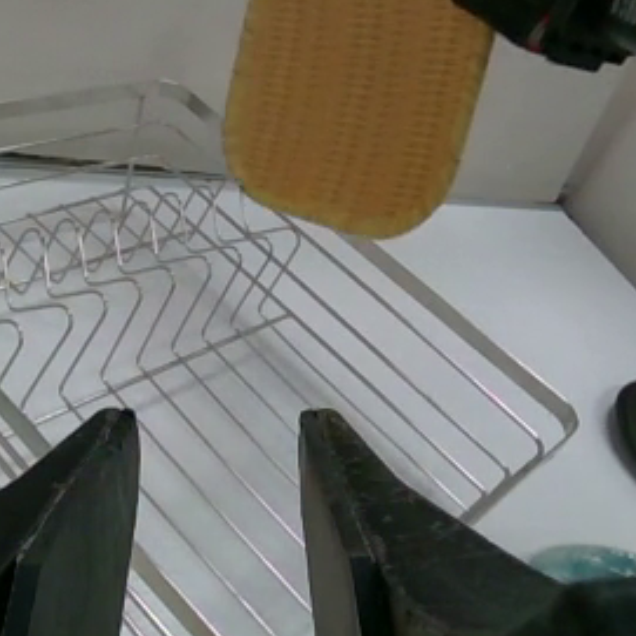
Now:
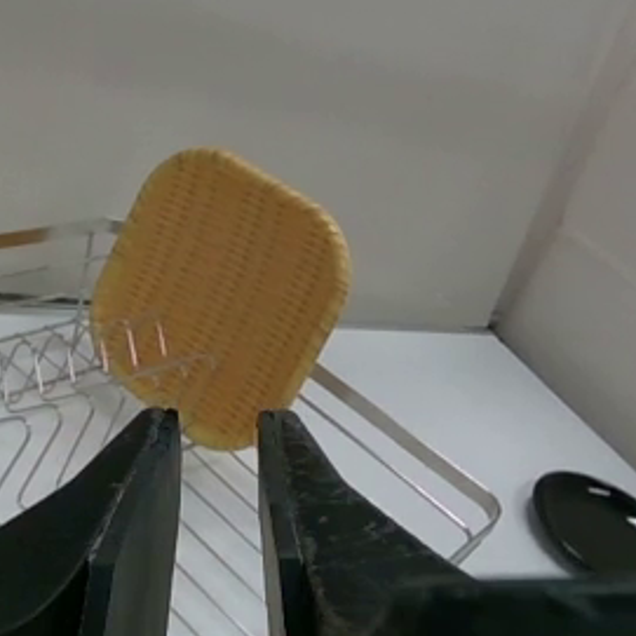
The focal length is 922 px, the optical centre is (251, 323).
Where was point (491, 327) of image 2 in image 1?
[560, 202]
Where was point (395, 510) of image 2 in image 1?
[458, 409]
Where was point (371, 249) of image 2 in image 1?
hidden
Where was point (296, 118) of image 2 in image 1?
out of view
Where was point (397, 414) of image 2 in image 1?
[463, 303]
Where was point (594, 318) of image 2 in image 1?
out of view
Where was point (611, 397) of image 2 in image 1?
out of view
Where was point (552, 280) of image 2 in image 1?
out of view
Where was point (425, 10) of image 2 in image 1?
out of view
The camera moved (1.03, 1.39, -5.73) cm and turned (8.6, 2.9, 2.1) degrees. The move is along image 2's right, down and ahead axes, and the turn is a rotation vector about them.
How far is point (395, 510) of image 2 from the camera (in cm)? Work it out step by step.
In image 1: (458, 409)
Lens distortion: small
With the camera's turn undone = (458, 409) rotated by (-8.6, -2.9, -2.1) degrees = (420, 543)
Disparity in y = 543 − 510 = 33 px
Pixels from centre = 543 − 323 = 220 px
Depth = (focal length × move down − pixels from centre × move ahead) ÷ disparity = (922 × 1.39 − 220 × (-5.73)) ÷ 33 = (1281.58 − (-1260.6)) ÷ 33 = 2542.18 ÷ 33 = 77.0 cm
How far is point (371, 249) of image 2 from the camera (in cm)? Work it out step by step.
In image 1: hidden, so can't triangulate
Depth ≈ 103.0 cm
